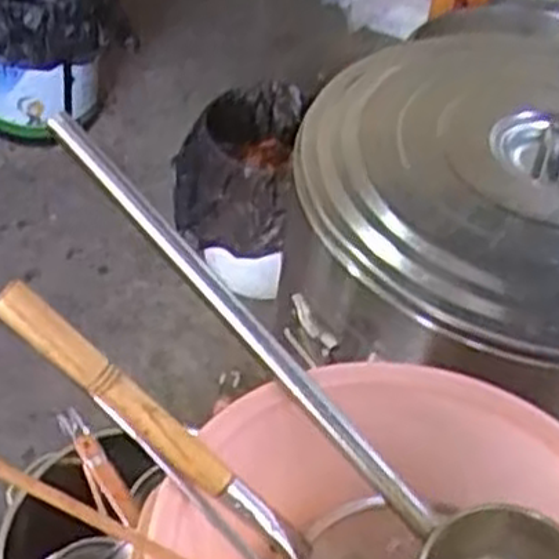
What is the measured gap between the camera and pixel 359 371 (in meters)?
0.793

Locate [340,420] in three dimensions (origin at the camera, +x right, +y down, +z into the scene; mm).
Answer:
(46, 107, 747)

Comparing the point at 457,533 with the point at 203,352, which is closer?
the point at 457,533

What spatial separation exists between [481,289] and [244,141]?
4.091ft

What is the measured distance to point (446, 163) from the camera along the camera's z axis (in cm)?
119.2

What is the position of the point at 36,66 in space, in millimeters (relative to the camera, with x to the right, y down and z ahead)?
(-549, -480, 2214)

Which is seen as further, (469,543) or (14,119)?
(14,119)

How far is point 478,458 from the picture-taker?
2.576 ft

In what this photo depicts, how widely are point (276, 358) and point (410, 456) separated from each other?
14.2 centimetres

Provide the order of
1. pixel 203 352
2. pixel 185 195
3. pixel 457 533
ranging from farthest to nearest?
1. pixel 185 195
2. pixel 203 352
3. pixel 457 533

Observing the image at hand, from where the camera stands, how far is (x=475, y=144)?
1.166 metres

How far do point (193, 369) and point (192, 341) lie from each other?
61 millimetres

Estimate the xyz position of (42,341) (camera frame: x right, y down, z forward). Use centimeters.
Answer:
(-16.0, 4.2, 66.0)

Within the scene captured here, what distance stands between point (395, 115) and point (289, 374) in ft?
1.676

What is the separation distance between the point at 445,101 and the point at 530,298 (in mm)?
261

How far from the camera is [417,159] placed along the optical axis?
1.185 metres

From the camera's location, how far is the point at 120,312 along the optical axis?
2.085 metres

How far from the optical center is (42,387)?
6.013 feet

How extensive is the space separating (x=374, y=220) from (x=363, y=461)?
15.05 inches

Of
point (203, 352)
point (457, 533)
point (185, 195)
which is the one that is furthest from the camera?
point (185, 195)

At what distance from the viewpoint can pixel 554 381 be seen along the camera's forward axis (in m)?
0.919

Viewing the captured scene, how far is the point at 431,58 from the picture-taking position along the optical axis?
4.057ft

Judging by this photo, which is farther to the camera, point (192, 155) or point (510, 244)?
point (192, 155)
